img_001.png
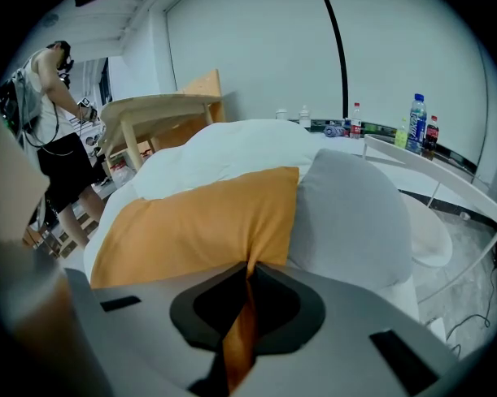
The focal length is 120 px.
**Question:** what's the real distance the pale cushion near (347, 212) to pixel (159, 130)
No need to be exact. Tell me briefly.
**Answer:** Straight-line distance, the pale cushion near (347, 212) to pixel (159, 130): 153 cm.

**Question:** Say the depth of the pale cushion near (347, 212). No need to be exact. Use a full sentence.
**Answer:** The z-distance from the camera to the pale cushion near (347, 212) is 13 cm.

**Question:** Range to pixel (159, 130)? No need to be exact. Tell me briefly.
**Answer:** In camera coordinates, pixel (159, 130) has a depth of 100 cm.

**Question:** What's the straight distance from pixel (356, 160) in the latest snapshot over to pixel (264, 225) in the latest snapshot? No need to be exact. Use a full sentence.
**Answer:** Taking depth into account, pixel (356, 160) in the latest snapshot and pixel (264, 225) in the latest snapshot are 21 cm apart.

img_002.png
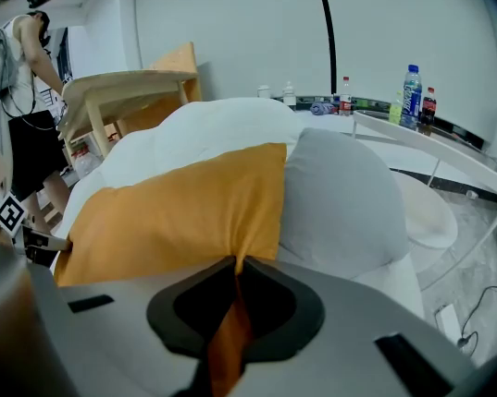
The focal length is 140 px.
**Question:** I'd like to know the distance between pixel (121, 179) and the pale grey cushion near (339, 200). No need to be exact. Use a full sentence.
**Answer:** The straight-line distance between pixel (121, 179) and the pale grey cushion near (339, 200) is 54 cm.

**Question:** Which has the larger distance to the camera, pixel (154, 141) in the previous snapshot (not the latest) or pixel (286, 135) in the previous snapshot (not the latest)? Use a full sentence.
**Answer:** For pixel (154, 141) in the previous snapshot (not the latest) versus pixel (286, 135) in the previous snapshot (not the latest), the deeper object is pixel (154, 141) in the previous snapshot (not the latest).

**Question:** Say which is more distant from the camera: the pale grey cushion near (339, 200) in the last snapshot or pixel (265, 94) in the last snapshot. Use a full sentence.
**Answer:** Between the pale grey cushion near (339, 200) in the last snapshot and pixel (265, 94) in the last snapshot, the greater distance from the camera belongs to pixel (265, 94) in the last snapshot.

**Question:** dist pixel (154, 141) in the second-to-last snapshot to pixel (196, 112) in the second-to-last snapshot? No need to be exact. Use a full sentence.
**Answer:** distance from pixel (154, 141) in the second-to-last snapshot to pixel (196, 112) in the second-to-last snapshot is roughly 117 cm

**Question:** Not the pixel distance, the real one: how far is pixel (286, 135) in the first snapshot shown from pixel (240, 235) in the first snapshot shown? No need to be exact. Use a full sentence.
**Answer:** Pixel (286, 135) in the first snapshot shown and pixel (240, 235) in the first snapshot shown are 26 cm apart.

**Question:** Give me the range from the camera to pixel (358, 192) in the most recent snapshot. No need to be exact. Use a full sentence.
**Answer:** The camera is separated from pixel (358, 192) in the most recent snapshot by 16 cm.

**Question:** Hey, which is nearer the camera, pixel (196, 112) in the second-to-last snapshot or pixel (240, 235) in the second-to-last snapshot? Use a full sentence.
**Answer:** Between pixel (196, 112) in the second-to-last snapshot and pixel (240, 235) in the second-to-last snapshot, the one that comes first in depth is pixel (240, 235) in the second-to-last snapshot.

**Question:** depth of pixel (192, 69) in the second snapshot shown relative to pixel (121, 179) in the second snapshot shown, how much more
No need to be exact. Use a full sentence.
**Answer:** Along the optical axis, pixel (192, 69) in the second snapshot shown is offset behind pixel (121, 179) in the second snapshot shown by 36 cm.

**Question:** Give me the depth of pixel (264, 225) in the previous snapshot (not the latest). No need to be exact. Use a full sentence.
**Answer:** Pixel (264, 225) in the previous snapshot (not the latest) is at a depth of 12 cm.

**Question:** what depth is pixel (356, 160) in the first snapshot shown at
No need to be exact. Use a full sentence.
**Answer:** From where the picture was taken, pixel (356, 160) in the first snapshot shown is about 17 cm away.

